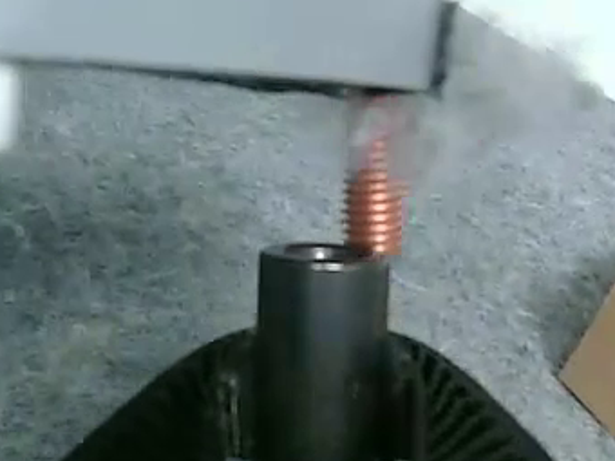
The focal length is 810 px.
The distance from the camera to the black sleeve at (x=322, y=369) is 4.3 inches.
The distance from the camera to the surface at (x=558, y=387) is 11.4 inches.
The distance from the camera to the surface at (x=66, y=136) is 13.2 inches.
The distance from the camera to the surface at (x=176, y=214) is 12.4 inches.
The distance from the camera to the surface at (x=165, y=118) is 14.1 inches.
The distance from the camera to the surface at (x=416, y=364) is 4.5 inches.
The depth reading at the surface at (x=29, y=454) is 9.1 inches.
